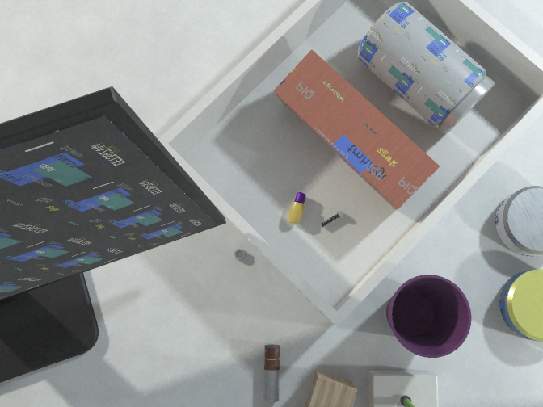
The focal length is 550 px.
| sensor-to-can @ column 539, row 305 distance | 637 mm. |
| sensor-to-spot at pixel column 379, row 76 distance | 686 mm. |
| sensor-to-cup @ column 429, row 316 distance | 671 mm. |
| sensor-to-box @ column 355, row 130 distance | 638 mm. |
| sensor-to-plug @ column 296, row 208 distance | 687 mm. |
| sensor-to-spot at pixel column 278, row 18 distance | 754 mm. |
| closer: the spot at pixel column 17, row 171 or the spot at pixel column 484, row 36 | The spot at pixel column 17, row 171. |
